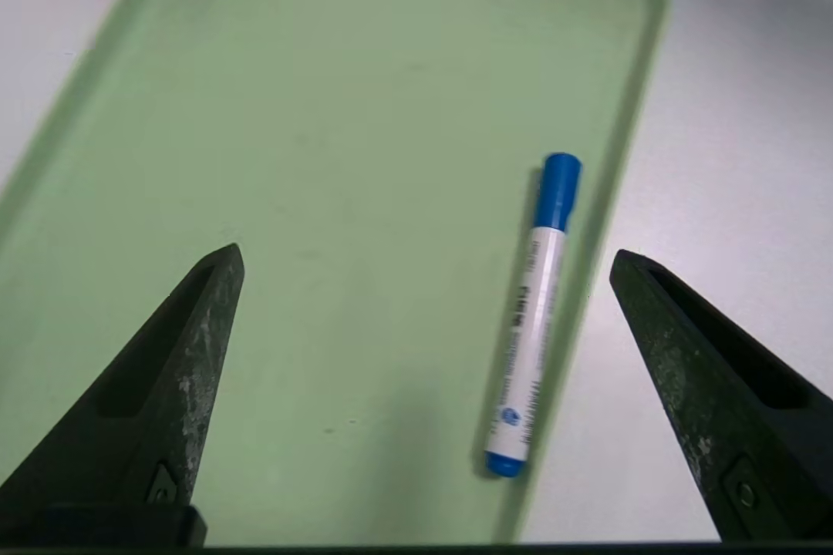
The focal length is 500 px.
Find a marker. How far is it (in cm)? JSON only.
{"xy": [534, 312], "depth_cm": 21.5}
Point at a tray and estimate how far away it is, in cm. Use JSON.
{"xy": [129, 154], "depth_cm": 24.8}
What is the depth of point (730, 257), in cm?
23.3
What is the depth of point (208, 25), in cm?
26.6
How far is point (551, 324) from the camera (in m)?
0.22
